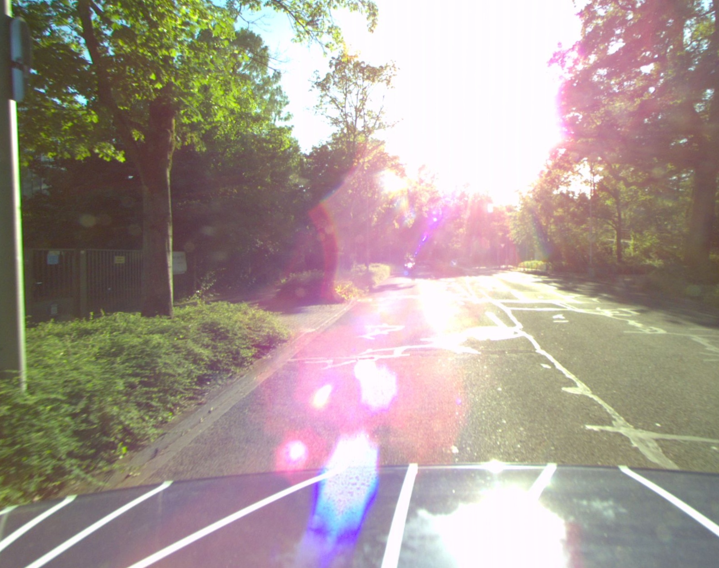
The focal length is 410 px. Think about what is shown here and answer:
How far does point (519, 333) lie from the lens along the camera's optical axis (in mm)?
9391

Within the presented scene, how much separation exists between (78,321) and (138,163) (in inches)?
228

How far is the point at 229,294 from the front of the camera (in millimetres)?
18175

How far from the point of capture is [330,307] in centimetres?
1473

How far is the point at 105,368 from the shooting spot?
15.5 feet

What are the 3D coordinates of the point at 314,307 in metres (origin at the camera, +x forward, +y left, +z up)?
(14.61, 1.45, -0.78)

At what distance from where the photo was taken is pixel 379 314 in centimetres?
1267

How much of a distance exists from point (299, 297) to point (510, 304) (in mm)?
8059

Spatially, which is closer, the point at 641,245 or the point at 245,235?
the point at 245,235

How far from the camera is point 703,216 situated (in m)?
19.6

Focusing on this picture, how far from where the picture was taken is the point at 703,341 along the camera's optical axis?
8.08 meters

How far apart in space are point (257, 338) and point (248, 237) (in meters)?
8.63

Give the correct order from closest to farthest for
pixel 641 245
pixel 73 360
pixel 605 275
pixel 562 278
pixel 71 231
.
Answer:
pixel 73 360, pixel 71 231, pixel 605 275, pixel 641 245, pixel 562 278

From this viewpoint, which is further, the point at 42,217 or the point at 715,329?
the point at 42,217

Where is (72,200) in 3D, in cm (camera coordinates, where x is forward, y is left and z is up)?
(1470, 924, 280)

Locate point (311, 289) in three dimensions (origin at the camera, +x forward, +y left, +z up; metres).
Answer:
(15.79, 1.69, -0.18)

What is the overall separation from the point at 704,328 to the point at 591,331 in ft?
10.4

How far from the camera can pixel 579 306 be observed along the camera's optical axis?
46.8 ft

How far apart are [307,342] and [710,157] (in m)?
19.1

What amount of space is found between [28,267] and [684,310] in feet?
58.8

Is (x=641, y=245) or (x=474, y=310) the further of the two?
(x=641, y=245)

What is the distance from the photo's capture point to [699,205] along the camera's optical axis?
64.9 feet

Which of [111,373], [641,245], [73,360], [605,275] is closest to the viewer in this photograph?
[111,373]
